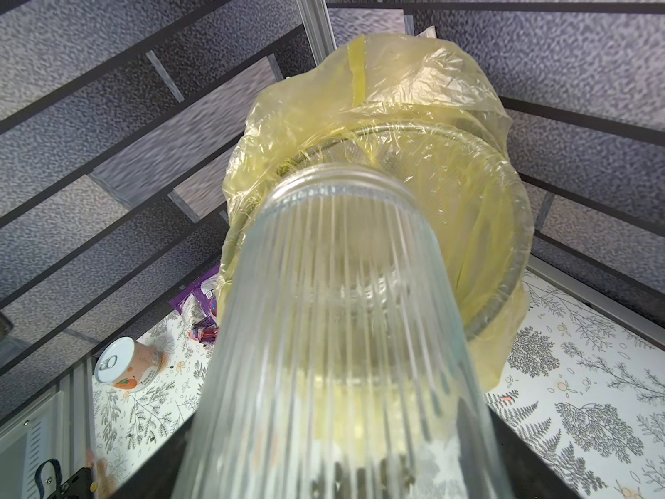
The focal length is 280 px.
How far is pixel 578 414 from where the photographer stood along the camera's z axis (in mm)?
316

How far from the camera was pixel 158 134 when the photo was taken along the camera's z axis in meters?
0.470

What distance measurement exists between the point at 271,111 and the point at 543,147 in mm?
339

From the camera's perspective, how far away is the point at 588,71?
0.272m

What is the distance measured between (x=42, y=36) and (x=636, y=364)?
81.0cm

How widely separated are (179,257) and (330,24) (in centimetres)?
51.9

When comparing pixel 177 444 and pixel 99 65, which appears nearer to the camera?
pixel 177 444

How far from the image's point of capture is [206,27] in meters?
0.439

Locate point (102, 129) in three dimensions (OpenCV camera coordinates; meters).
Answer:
(-0.345, -0.167, 0.427)

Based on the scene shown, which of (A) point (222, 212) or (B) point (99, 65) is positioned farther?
(A) point (222, 212)

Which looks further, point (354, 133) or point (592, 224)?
point (592, 224)

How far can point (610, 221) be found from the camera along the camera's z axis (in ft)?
1.105

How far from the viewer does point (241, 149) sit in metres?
0.251

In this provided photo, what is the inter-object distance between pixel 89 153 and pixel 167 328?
324 millimetres

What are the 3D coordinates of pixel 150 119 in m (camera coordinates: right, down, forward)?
(-0.290, -0.194, 0.454)

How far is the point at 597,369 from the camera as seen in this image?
0.332m

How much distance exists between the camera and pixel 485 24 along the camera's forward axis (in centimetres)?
31.8

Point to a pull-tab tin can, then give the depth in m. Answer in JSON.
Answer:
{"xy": [126, 363], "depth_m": 0.483}
